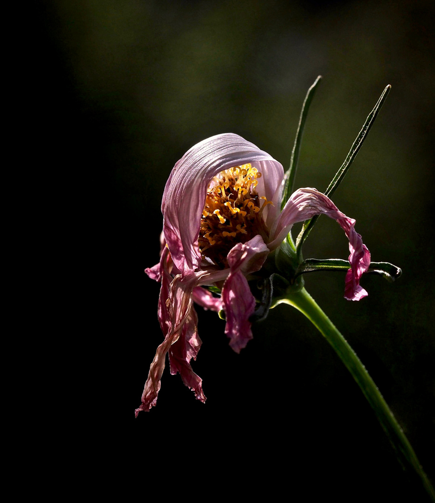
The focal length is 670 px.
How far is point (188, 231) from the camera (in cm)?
8.2
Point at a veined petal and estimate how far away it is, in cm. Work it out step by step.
Position in the image: (171, 331)
Opposite edges: (137, 415), (185, 276)
Size in pixels = sqrt((185 - 137)^2 + (415 - 276)^2) = 147 px
Real size: about 1.8 cm
Depth = focal length * real size / size in pixels = 670 * 1.8 / 147 = 8.2 cm
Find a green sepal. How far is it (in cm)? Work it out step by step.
Position in the image: (297, 145)
Opposite edges: (282, 208), (319, 75)
Size in pixels = sqrt((319 - 282)^2 + (208 - 75)^2) = 138 px
Real size: about 1.8 cm
Depth = focal length * real size / size in pixels = 670 * 1.8 / 138 = 8.7 cm
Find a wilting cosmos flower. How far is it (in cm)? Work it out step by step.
Position in the image: (226, 246)
Opposite edges: (136, 413), (271, 158)
Size in pixels = sqrt((271 - 136)^2 + (413 - 158)^2) = 289 px
Real size: about 3.6 cm
Depth = focal length * real size / size in pixels = 670 * 3.6 / 289 = 8.3 cm
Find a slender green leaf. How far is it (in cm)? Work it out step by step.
Position in the image: (342, 167)
Opposite edges: (297, 255), (390, 86)
Size in pixels = sqrt((390 - 297)^2 + (255 - 86)^2) = 193 px
Real size: about 2.3 cm
Depth = focal length * real size / size in pixels = 670 * 2.3 / 193 = 8.0 cm
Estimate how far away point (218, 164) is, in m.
0.081
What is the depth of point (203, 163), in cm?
8.1
